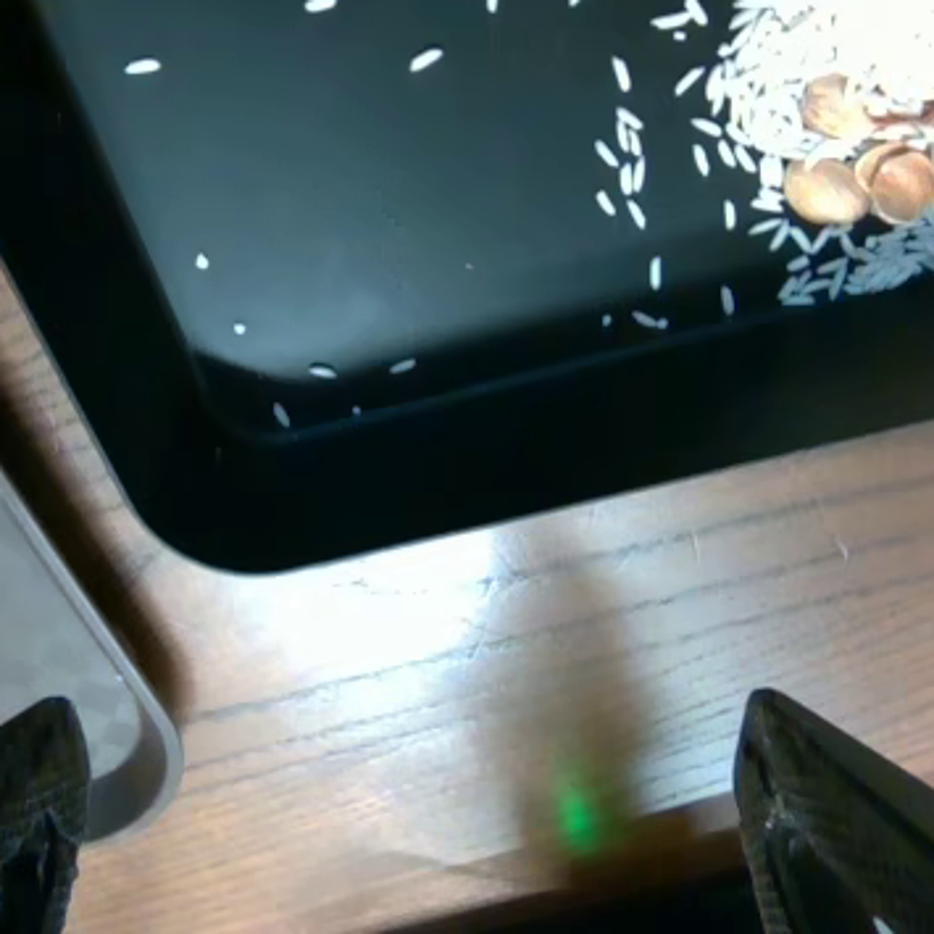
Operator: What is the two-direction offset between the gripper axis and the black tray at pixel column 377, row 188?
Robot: left 4 millimeters / up 48 millimeters
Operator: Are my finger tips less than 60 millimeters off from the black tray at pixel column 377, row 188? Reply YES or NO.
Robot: NO
